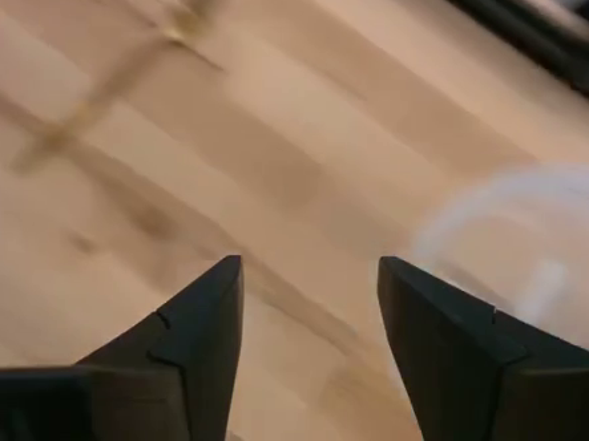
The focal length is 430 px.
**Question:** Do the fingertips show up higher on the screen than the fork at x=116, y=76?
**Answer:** No.

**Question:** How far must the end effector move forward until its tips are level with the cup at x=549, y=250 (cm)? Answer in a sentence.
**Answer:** Along the tool axis, the cup at x=549, y=250 sits beyond the tool tip by 15.7 cm.

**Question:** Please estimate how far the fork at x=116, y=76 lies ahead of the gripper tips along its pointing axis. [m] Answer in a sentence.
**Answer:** Projected onto the approach axis, the distance from the fingertips to the fork at x=116, y=76 comes to 0.205 m.

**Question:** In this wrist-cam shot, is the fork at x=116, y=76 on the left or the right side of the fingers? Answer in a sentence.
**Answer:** In this image, the fork at x=116, y=76 sits on the gripper's left.

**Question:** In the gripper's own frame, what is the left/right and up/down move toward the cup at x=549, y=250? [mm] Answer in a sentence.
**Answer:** To line the gripper up with the cup at x=549, y=250 in its own frame, it should move 166 mm to the right and 73 mm down.

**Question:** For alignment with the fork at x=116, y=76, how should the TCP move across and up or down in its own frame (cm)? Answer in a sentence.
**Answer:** The alignment correction needed for the fork at x=116, y=76 in gripper coordinates is 12.2 cm to the left and 3.4 cm up.

